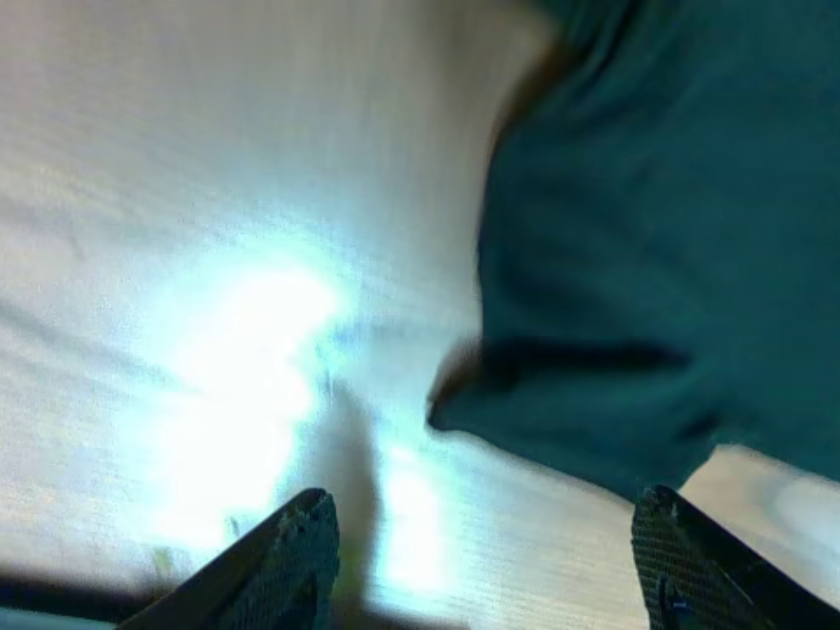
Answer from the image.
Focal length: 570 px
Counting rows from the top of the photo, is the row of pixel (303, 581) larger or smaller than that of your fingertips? larger
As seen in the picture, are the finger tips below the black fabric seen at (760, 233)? yes
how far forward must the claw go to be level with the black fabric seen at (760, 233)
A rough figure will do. about 9 inches
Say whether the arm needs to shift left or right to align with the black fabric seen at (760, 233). right
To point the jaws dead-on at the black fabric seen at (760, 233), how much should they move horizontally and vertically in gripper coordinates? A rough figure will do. right 6 inches, down 1 inch
